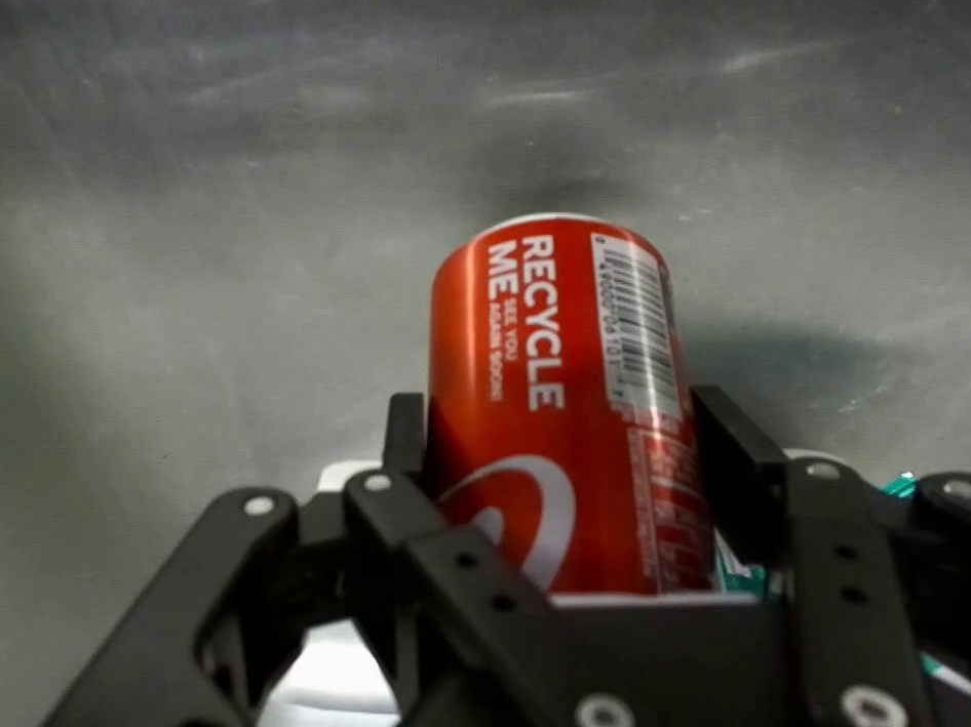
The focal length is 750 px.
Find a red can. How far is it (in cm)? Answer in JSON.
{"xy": [562, 448], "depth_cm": 13.2}
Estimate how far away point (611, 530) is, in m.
0.12
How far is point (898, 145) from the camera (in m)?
0.17
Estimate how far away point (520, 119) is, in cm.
17.8
